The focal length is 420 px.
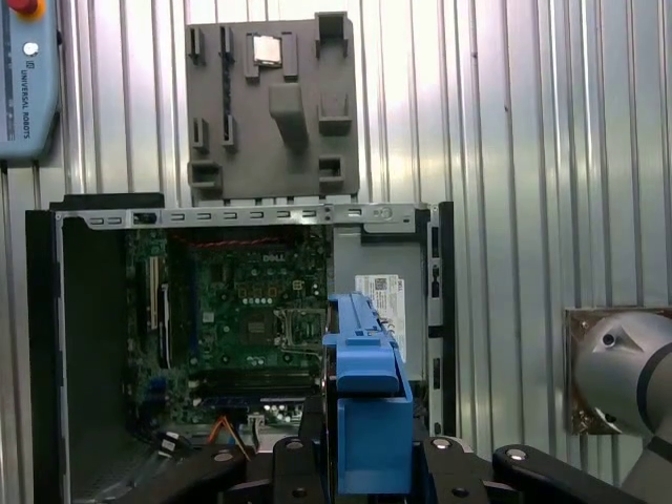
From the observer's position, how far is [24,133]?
0.486 m

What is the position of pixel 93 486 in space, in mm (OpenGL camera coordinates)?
(-232, -222, -398)

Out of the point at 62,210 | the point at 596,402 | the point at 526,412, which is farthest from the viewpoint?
the point at 526,412

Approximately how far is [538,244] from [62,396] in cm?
53.9

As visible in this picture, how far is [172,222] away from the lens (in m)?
0.346

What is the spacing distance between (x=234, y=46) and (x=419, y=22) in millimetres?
234

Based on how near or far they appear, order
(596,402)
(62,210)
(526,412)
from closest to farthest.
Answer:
1. (62,210)
2. (596,402)
3. (526,412)

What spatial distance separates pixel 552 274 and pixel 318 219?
34.6 centimetres

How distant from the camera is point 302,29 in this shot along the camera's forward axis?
20.18 inches

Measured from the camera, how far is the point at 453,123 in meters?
0.525

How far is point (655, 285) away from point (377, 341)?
0.554 meters

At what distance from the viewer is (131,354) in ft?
1.646

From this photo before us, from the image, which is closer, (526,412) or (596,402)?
(596,402)

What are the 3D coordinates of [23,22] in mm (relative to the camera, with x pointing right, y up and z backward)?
(-363, 274, -483)

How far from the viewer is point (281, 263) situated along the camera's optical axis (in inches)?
19.77

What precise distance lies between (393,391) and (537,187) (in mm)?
489

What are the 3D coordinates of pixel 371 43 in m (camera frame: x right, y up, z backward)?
(0.048, 0.270, -0.524)

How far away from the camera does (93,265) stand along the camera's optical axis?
0.416 metres

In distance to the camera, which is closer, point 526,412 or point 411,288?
point 411,288

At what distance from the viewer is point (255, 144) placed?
51.3 centimetres

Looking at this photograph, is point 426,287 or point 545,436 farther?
point 545,436

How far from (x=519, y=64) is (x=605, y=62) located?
0.363ft

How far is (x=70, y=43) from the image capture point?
519 millimetres
